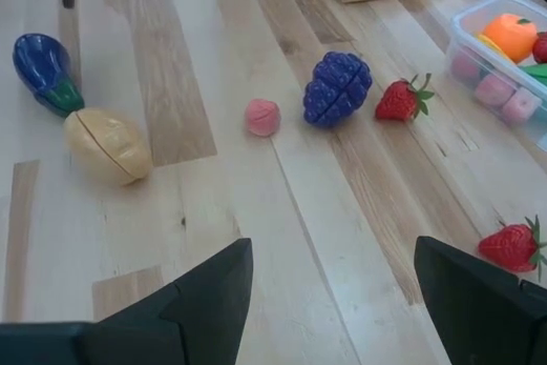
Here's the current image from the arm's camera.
**Question:** Test: the tan potato width greater than 97mm?
**Answer:** No

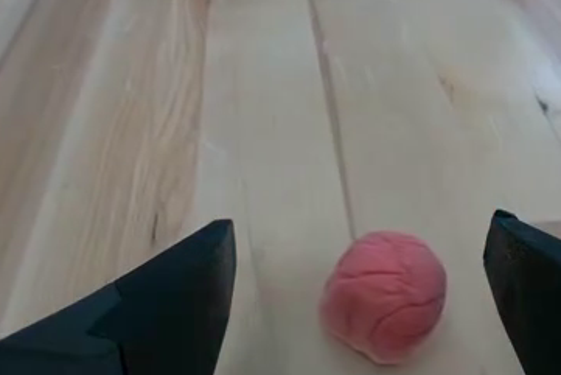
**Question:** Test: the small pink ball-shaped toy width greater than 40mm?
**Answer:** No

